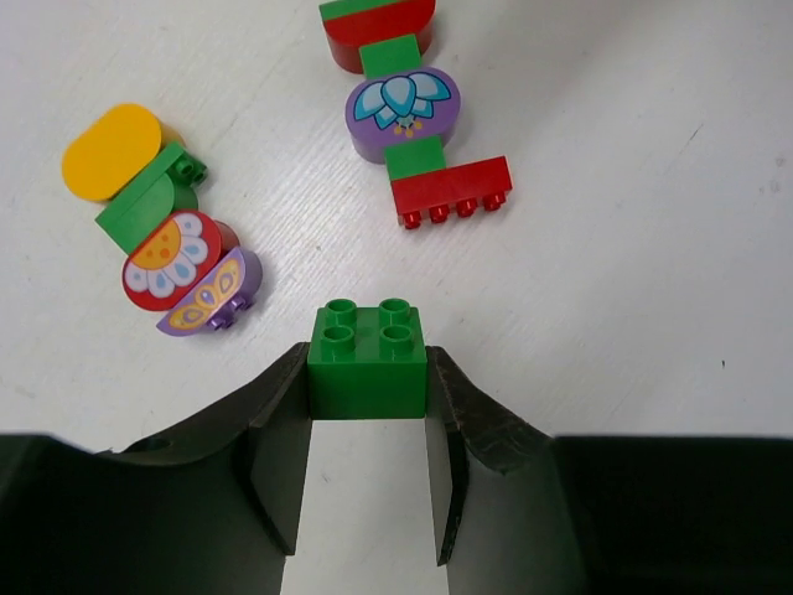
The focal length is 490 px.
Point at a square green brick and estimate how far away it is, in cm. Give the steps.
Position in the image: (384, 58)
Edges: (362, 63), (418, 50)
Span in the image = sqrt((418 - 362)**2 + (63 - 50)**2) = 57 px
Actual span ~ 3.2 cm
Depth = focal length * actual span / span in the image = 490 * 3.2 / 57 = 27.5 cm
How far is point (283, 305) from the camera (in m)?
0.296
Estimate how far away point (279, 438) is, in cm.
9.8
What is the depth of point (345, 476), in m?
0.292
